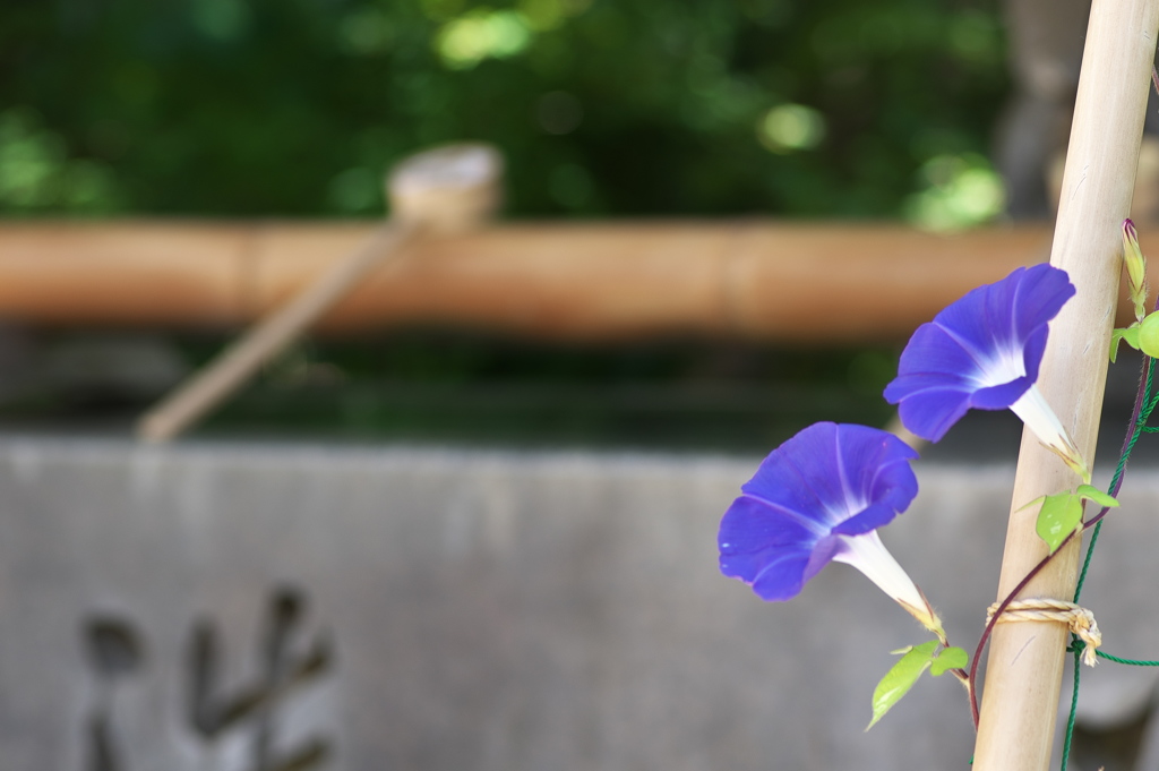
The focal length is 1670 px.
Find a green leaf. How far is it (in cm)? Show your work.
Location: (901, 679)
Edge pixels: (866, 729), (933, 640)
Apparent size = √((933 - 866)² + (729 - 640)²) = 111 px
Real size ≈ 3.4 cm
Distance from the camera = focal length · real size / apparent size = 1670 · 3.4 / 111 = 51.2 cm
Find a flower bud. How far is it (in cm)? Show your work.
Location: (1135, 270)
Edge pixels: (1127, 220), (1142, 320)
Apparent size = √((1142 - 1127)² + (320 - 220)²) = 101 px
Real size ≈ 3.1 cm
Distance from the camera = focal length · real size / apparent size = 1670 · 3.1 / 101 = 51.3 cm
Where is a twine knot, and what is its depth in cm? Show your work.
Location: (1059, 615)
Edge pixels: (995, 604), (1101, 636)
Apparent size = √((1101 - 995)² + (636 - 604)²) = 111 px
Real size ≈ 3.4 cm
Distance from the camera = focal length · real size / apparent size = 1670 · 3.4 / 111 = 51.2 cm
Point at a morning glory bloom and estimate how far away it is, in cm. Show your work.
Location: (822, 514)
Edge pixels: (720, 550), (917, 481)
Apparent size = √((917 - 720)² + (550 - 481)²) = 209 px
Real size ≈ 6.3 cm
Distance from the camera = focal length · real size / apparent size = 1670 · 6.3 / 209 = 50.3 cm
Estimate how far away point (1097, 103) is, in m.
0.538
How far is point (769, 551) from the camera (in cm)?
50.1
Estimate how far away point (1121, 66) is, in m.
0.536
